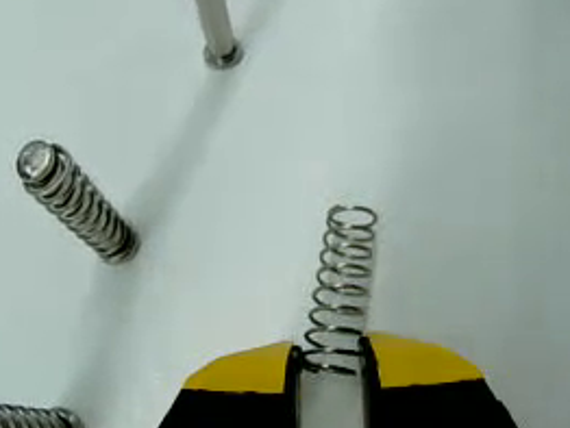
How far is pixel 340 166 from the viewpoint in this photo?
0.165 m

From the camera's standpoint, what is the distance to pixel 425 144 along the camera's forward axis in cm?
16.6

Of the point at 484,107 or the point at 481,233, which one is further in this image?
the point at 484,107

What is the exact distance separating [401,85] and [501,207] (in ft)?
0.210

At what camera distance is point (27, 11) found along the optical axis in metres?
0.218

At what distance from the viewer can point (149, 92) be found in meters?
0.186

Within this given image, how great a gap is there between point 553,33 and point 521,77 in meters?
0.040

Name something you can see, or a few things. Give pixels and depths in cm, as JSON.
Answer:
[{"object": "held spring", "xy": [342, 281], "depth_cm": 14.8}, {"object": "bare metal pin", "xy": [212, 3], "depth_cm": 15.9}]

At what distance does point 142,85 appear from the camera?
0.187 m

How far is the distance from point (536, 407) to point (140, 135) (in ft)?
0.577

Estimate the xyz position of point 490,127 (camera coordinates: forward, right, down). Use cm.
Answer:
(16.6, 8.1, -3.2)

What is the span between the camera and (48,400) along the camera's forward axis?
0.451 feet

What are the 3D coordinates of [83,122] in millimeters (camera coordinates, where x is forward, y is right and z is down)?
(182, -87, -36)

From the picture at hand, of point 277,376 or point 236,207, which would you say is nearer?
point 277,376

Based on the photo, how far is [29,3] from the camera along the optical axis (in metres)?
0.222

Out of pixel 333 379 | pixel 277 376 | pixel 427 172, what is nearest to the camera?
pixel 277 376

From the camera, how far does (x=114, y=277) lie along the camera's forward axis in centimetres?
15.5

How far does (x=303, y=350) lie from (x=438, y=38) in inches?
5.67
